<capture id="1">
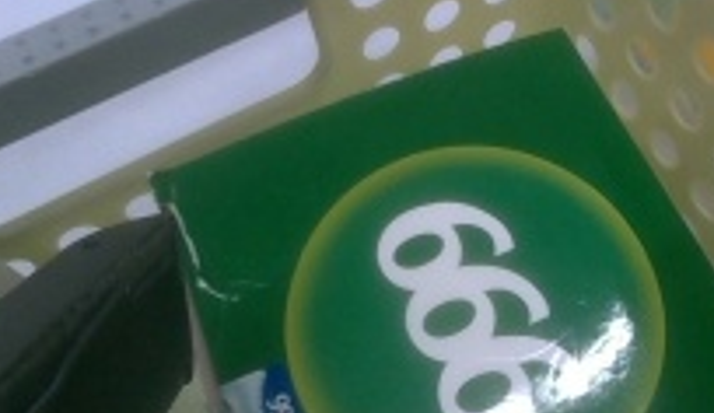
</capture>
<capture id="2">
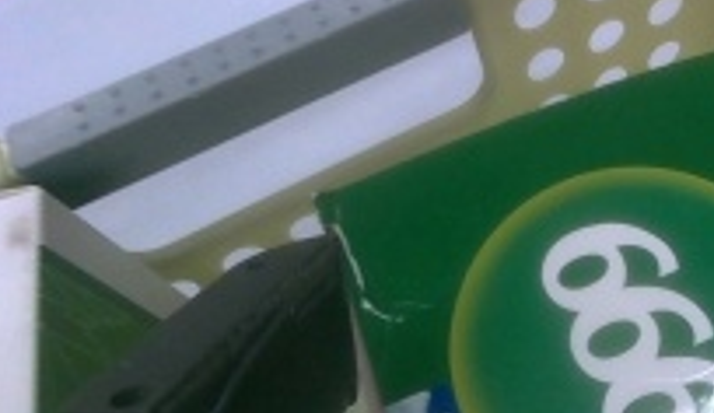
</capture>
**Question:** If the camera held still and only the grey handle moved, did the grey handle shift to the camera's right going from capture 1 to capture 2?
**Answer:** yes

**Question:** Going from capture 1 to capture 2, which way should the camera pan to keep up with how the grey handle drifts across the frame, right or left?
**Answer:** right

